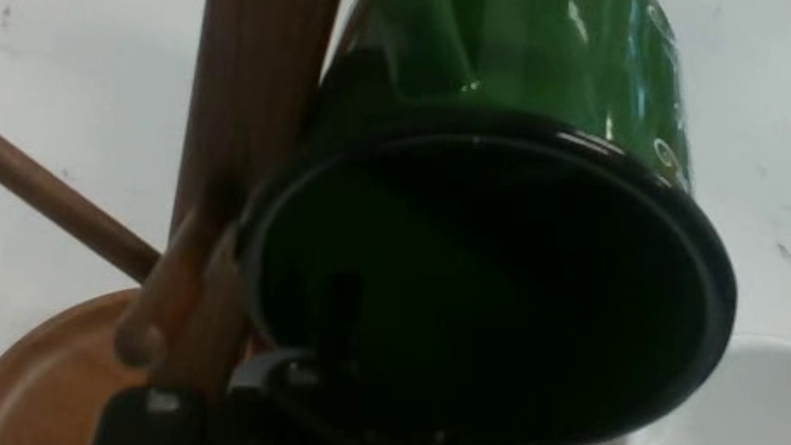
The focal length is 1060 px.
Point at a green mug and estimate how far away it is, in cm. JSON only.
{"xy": [483, 237], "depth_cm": 23.1}
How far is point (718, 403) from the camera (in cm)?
43.0
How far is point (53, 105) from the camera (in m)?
0.487
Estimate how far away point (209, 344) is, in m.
0.272
